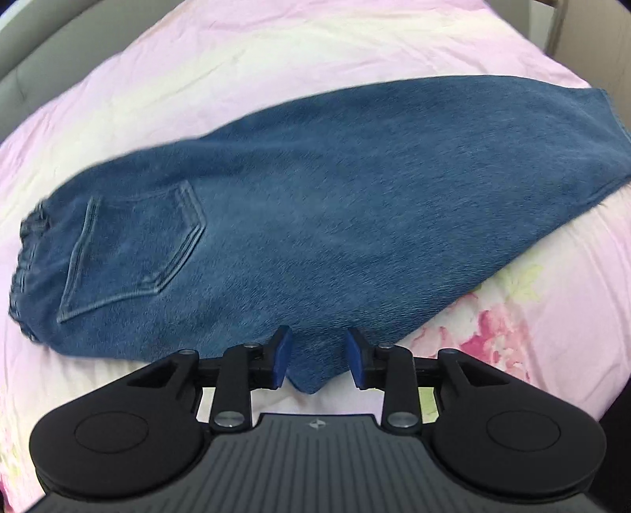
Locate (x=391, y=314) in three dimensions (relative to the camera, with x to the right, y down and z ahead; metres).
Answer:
(0.044, 0.030, 0.168)

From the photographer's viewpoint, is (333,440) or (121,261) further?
(121,261)

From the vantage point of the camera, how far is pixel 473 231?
198 millimetres

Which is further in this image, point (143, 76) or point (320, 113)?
point (143, 76)

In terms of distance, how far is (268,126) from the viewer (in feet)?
0.848

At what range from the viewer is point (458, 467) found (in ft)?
0.140

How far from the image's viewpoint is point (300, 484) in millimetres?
43

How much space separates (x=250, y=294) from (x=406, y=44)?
1.517 feet

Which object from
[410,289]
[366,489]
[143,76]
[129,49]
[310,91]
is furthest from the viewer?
[129,49]

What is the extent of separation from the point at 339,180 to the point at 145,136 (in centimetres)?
28.5

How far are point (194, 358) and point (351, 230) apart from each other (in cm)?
14.0

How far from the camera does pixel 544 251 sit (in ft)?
0.661

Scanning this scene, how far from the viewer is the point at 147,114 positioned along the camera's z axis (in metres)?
0.352

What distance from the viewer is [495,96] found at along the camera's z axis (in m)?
0.269

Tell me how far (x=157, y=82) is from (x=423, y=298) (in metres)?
0.545

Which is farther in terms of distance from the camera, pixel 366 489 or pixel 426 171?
pixel 426 171

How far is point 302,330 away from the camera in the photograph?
0.168 m

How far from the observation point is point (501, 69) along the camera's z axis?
328mm

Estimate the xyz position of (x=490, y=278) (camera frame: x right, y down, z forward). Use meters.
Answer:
(0.131, 0.011, 0.197)

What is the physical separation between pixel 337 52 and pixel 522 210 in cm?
35.0

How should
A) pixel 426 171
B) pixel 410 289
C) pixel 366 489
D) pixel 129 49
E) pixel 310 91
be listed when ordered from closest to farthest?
pixel 366 489 < pixel 410 289 < pixel 426 171 < pixel 310 91 < pixel 129 49

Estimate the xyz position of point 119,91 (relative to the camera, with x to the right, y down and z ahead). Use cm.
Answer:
(-39.4, -34.4, 41.7)
